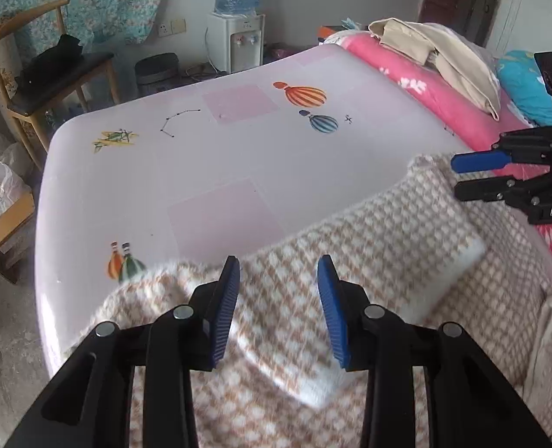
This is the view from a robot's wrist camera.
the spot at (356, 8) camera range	60 inches.
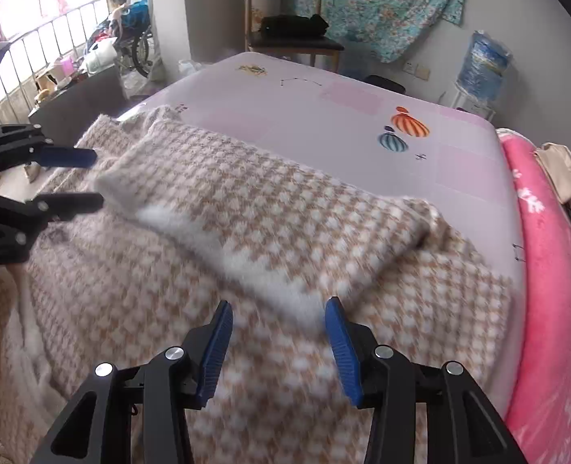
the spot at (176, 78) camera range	50 inches.
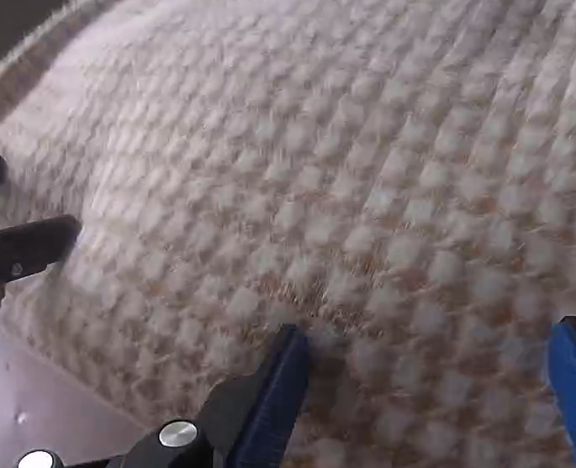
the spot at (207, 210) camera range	6 inches.
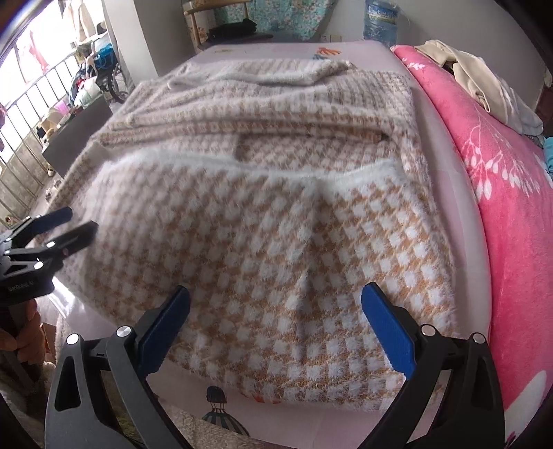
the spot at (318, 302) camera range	4 inches.
